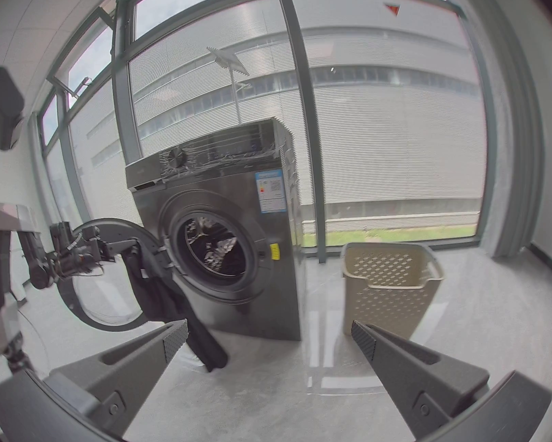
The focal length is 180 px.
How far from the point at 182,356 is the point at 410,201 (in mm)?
1640

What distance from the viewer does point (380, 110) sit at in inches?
35.73

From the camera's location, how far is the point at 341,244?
128.3cm

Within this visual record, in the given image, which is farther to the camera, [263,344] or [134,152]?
[134,152]

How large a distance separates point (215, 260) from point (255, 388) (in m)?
0.628

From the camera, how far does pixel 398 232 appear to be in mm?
1169

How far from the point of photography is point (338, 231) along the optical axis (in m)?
1.252

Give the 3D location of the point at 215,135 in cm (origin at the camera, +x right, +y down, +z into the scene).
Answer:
(-15.3, -22.4, 42.3)

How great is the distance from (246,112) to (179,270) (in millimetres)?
1025

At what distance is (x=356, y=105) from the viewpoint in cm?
92.4

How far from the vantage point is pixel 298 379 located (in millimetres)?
510

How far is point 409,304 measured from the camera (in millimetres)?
502

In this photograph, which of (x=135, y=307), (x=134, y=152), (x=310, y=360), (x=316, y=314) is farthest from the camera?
(x=134, y=152)

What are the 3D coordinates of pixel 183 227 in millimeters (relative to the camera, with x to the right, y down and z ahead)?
(-332, 20, 592)

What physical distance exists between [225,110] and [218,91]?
16.2 centimetres

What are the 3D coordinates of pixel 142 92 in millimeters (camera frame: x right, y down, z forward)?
(-1134, -1150, 1105)

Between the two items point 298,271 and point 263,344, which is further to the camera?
point 263,344

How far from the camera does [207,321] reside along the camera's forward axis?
2.429 ft

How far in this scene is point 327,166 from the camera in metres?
1.091

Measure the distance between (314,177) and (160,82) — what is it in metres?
1.455

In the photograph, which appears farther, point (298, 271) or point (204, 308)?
point (204, 308)

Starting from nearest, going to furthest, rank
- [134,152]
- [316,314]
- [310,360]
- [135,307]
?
[135,307] → [310,360] → [316,314] → [134,152]

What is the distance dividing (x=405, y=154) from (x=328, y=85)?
647 mm
